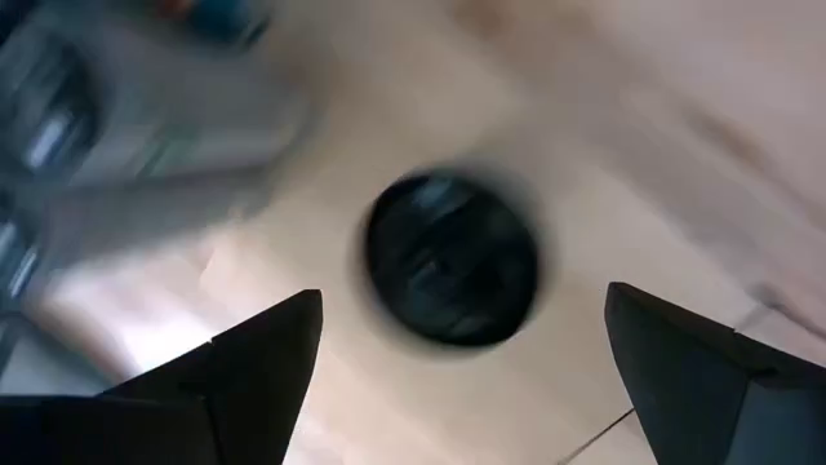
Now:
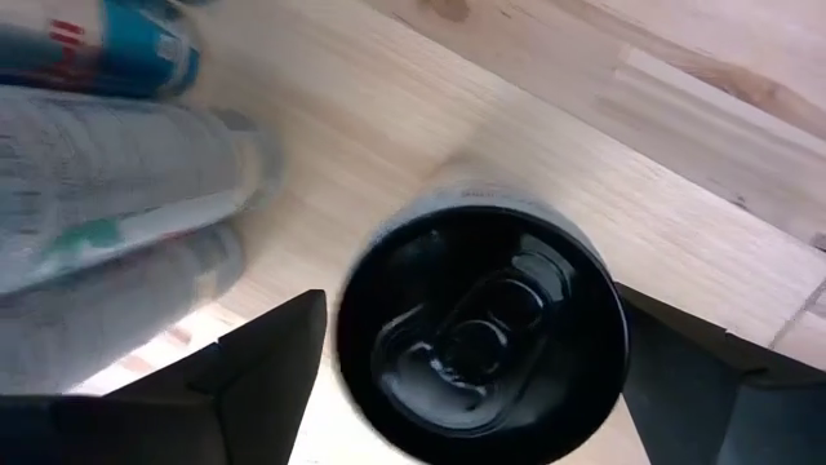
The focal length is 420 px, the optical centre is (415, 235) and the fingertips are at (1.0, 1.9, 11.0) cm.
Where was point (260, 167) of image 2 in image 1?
[297, 127]
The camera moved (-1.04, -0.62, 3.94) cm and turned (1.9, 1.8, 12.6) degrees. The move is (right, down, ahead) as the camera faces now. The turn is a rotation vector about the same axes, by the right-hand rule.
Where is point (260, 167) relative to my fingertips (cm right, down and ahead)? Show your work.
Same point in image 1: (297, 127)
Lens distortion: small
Without the rotation = (297, 127) rotated by (-1.9, -1.8, -12.6) degrees = (264, 170)
Shift in x = 264 - 260 = 4 px, too small to triangulate
Estimated depth ≈ 21.3 cm
Right of the camera = (x - centre x) · depth / focal length = (260 - 415) · 21.3 / 420 = -7.9 cm
Down from the camera = (y - centre y) · depth / focal length = (167 - 235) · 21.3 / 420 = -3.4 cm
Offset = (right, down, depth) - fingertips = (-7.9, -3.4, 21.3) - (1.0, 1.9, 11.0) = (-8.9, -5.3, 10.3) cm
Between the fingers? no
